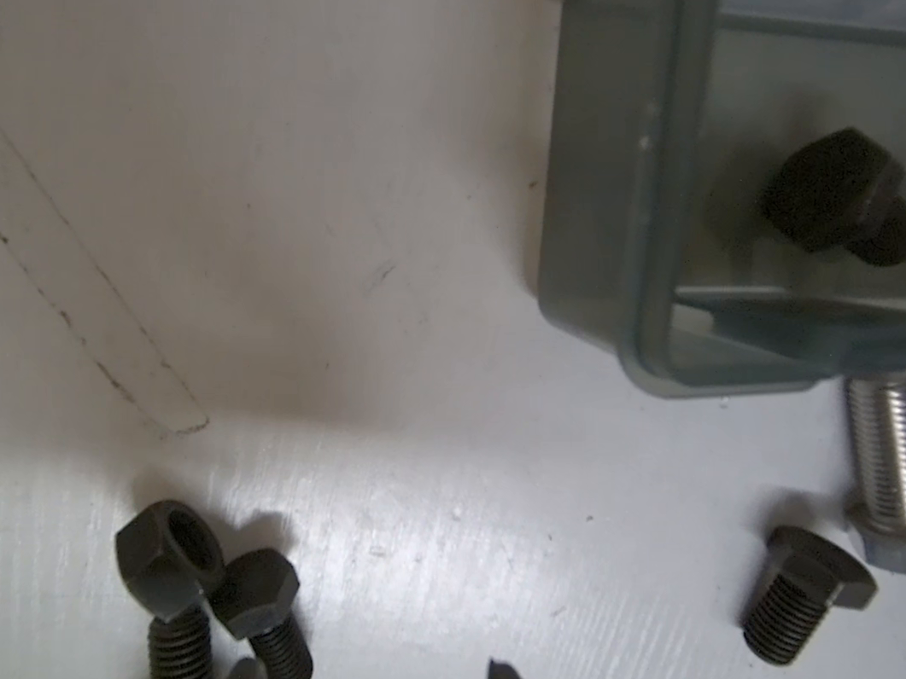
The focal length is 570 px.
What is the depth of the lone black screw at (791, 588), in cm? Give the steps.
Real size ≈ 3.3 cm
Edge pixels: (742, 628), (840, 549)
Apparent size = √((840 − 742)² + (628 − 549)²) = 126 px
Depth = focal length × real size ÷ apparent size = 570 × 3.3 ÷ 126 = 14.9 cm
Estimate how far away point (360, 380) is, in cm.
12.9
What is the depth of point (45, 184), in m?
0.11
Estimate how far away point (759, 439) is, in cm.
15.2
